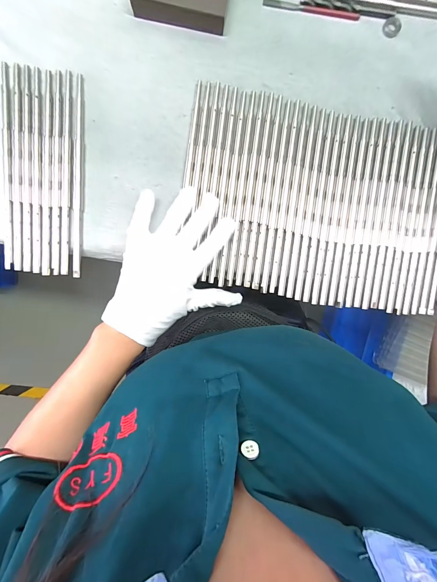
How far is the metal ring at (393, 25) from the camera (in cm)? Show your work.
Endpoints: (391, 16), (391, 38)
True size ≈ 2.5 cm
Size in the image = 38 - 16 = 22 px
Focal length ≈ 290 px
Depth = focal length · true size / size in the image = 290 · 2.5 / 22 = 33.0 cm
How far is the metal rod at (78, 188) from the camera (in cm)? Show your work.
Endpoints: (80, 74), (76, 278)
True size ≈ 22.0 cm
Size in the image = √((80 - 76)² + (278 - 74)²) = 204 px
Depth = focal length · true size / size in the image = 290 · 22.0 / 204 = 31.3 cm
